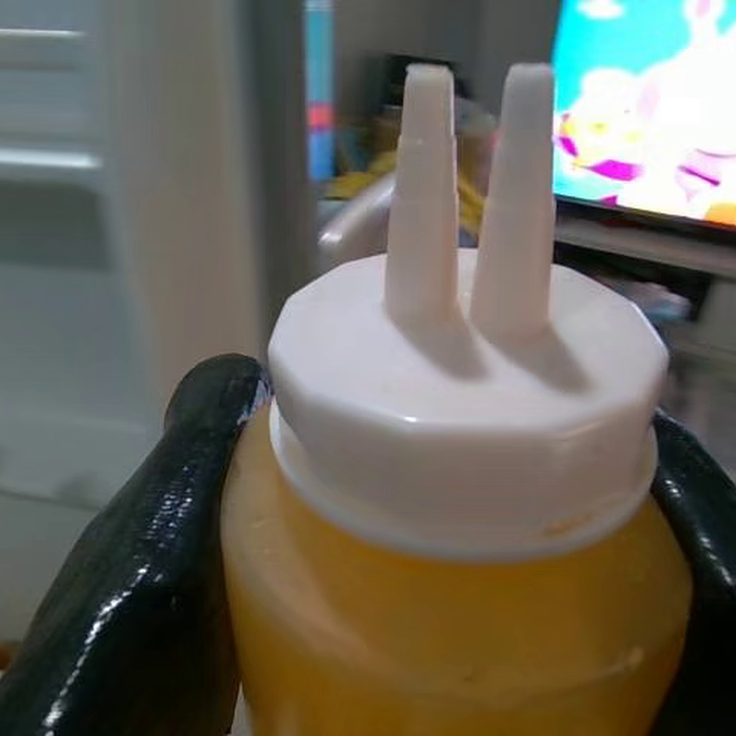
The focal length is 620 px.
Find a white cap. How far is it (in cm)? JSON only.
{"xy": [419, 367], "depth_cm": 5.9}
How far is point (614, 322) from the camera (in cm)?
6.8
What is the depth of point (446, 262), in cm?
6.3
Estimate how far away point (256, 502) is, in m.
0.062
